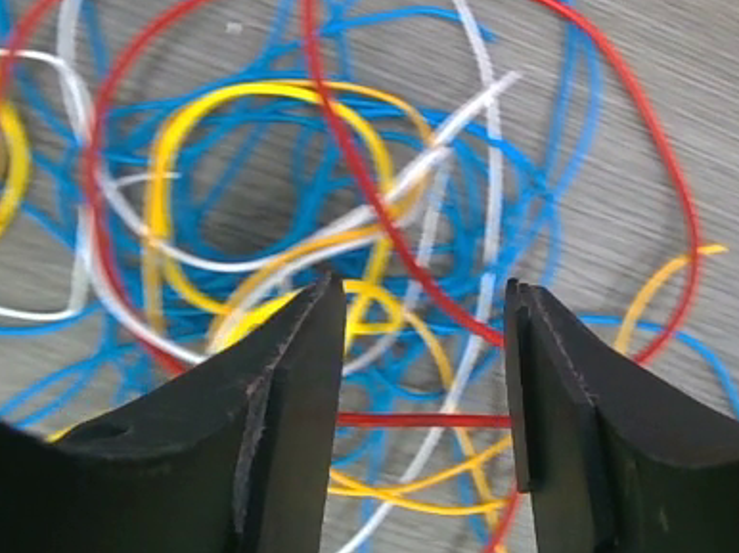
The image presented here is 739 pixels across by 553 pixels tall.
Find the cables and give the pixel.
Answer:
(276, 92)

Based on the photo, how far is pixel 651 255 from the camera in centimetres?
23.5

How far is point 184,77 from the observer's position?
0.223 meters

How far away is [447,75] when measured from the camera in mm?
228

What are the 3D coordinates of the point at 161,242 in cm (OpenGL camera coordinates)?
(-5.0, 0.9, -18.8)

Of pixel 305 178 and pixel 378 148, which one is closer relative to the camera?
pixel 378 148

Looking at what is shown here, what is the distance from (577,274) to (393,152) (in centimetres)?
7.0

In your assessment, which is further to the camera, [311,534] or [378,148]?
[378,148]

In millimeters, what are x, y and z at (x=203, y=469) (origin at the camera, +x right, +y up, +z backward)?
(-13, -15, -64)

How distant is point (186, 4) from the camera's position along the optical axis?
20.3 centimetres

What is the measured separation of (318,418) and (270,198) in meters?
0.123

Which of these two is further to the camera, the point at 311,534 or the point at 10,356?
the point at 10,356

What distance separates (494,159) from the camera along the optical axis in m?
0.219

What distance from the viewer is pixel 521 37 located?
23.0 centimetres

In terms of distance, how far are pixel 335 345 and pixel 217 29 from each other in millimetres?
133

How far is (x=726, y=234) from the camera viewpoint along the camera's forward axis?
9.33 inches

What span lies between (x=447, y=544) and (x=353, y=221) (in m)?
0.116

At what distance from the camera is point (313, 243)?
0.567 feet
